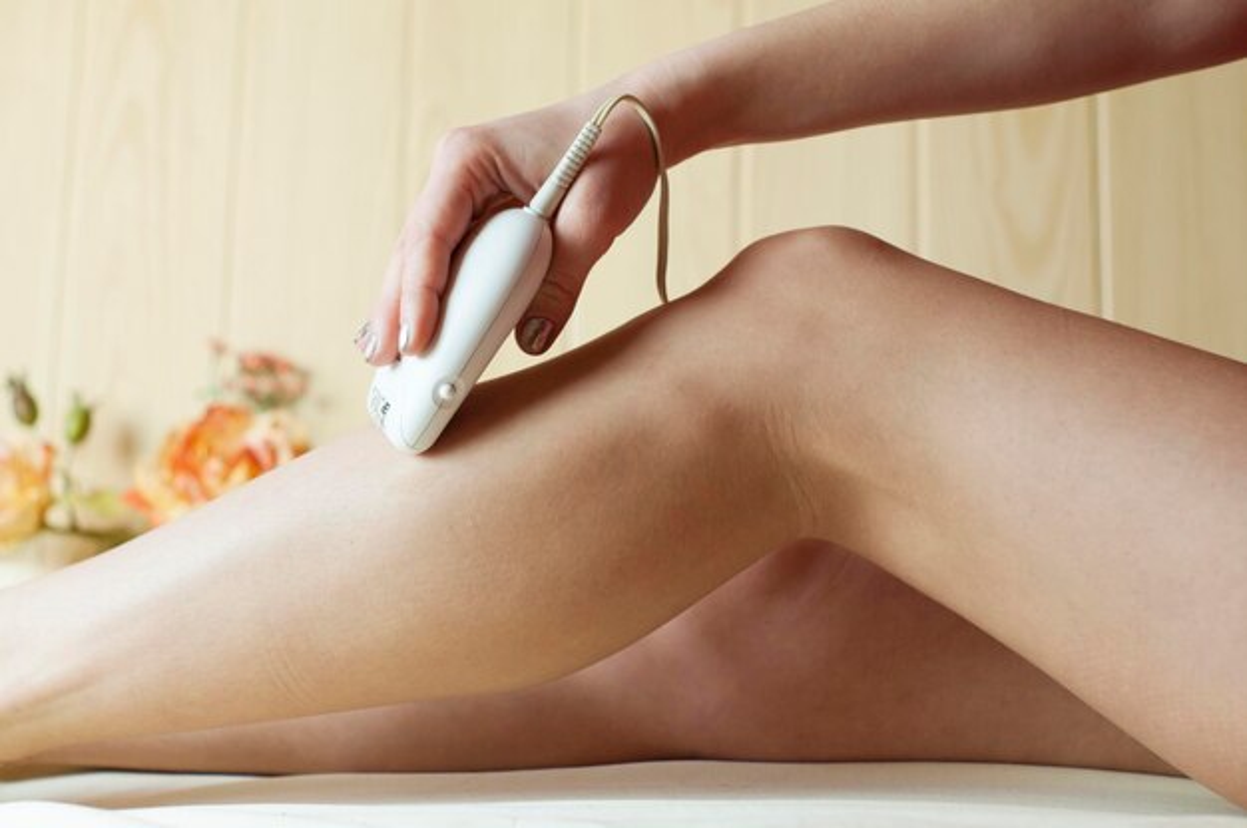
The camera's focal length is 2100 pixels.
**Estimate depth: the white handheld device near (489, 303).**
92.7 cm.

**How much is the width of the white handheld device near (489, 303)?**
3.6 cm.

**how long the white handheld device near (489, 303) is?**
18.5 cm.

